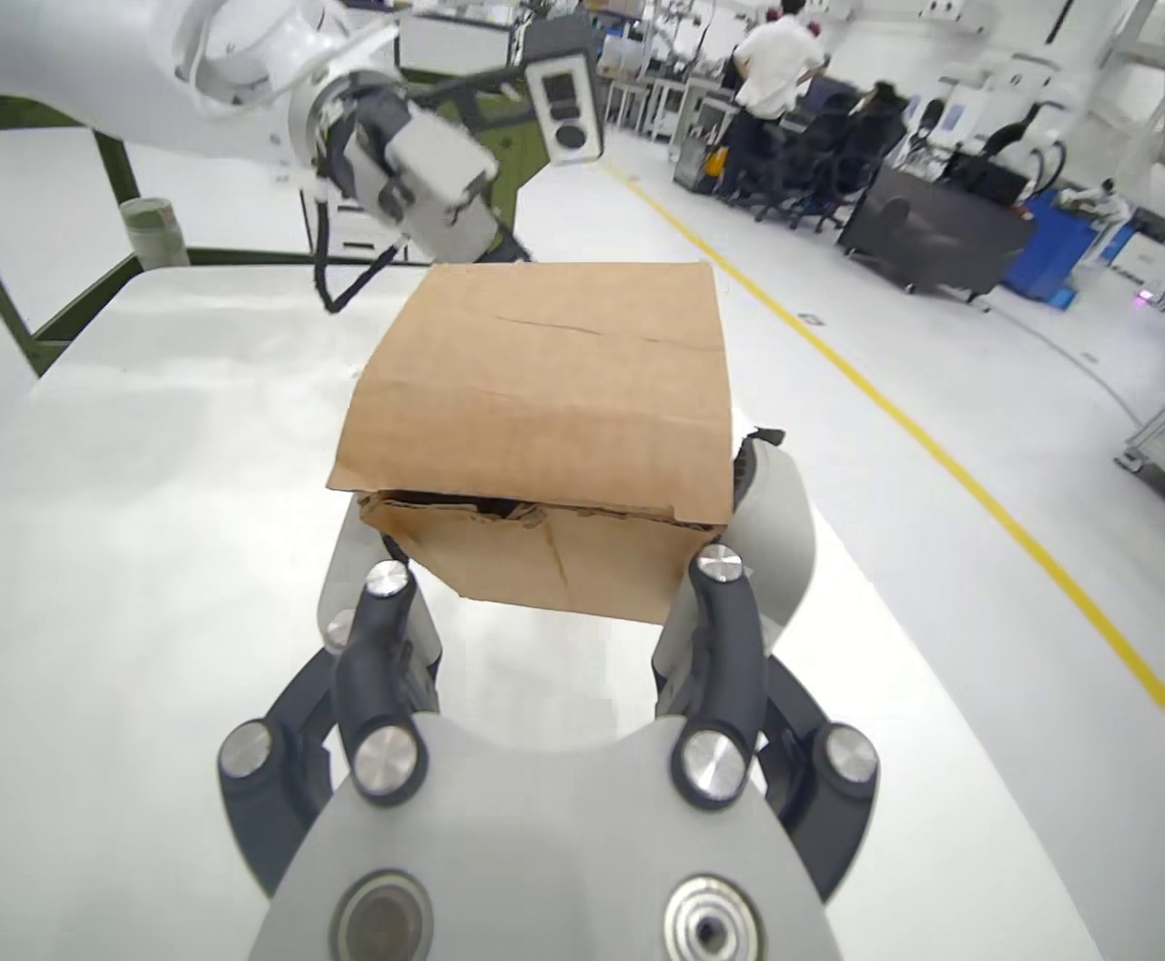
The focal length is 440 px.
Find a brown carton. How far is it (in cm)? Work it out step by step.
Position in the image: (540, 421)
Edge pixels: (339, 443), (731, 443)
Span in the image = 731 − 339 = 392 px
Physical span ≈ 7.5 cm
Distance from the camera = focal length × physical span ÷ span in the image = 440 × 7.5 ÷ 392 = 8.4 cm
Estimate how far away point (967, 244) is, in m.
2.396
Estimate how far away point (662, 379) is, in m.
0.086
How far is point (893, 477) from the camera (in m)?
1.367
